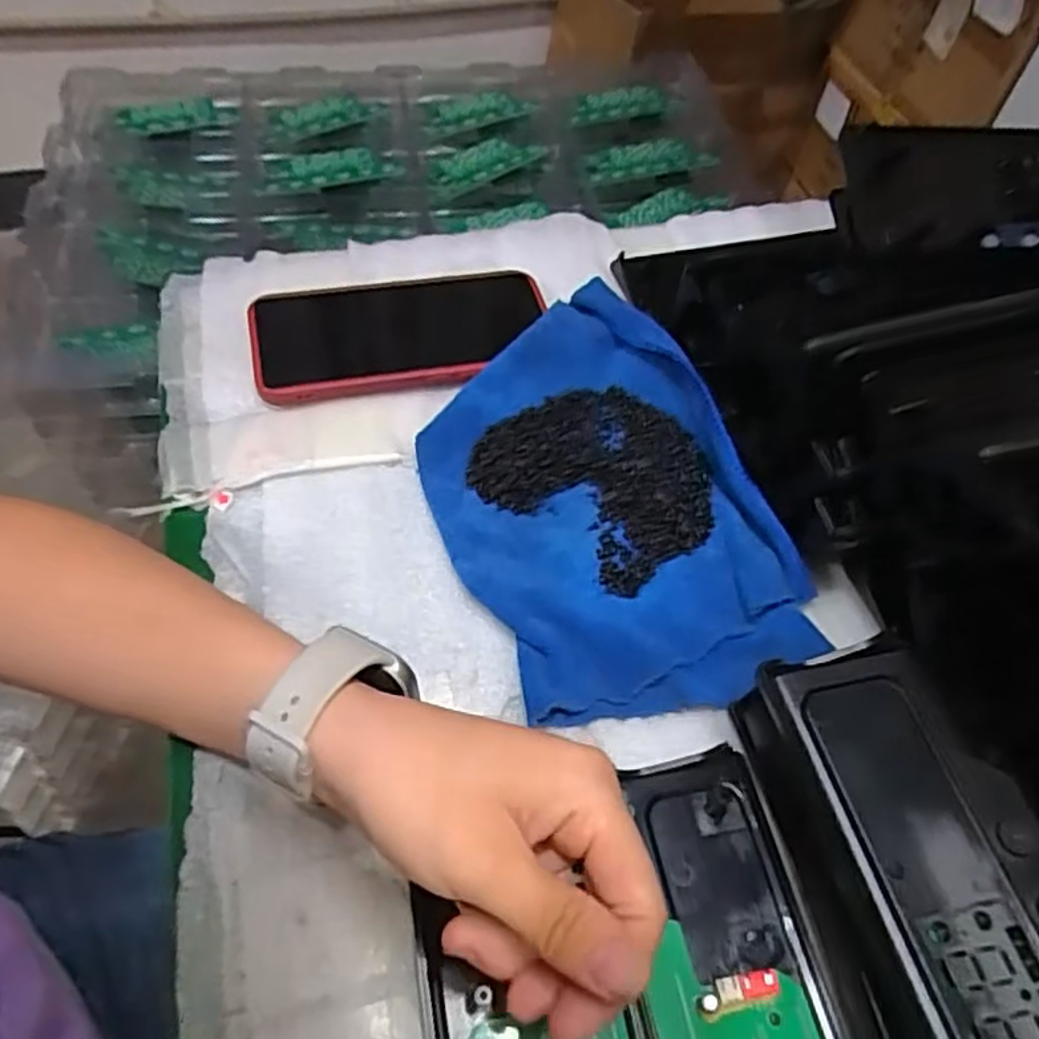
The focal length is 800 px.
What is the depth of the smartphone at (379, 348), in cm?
44.6
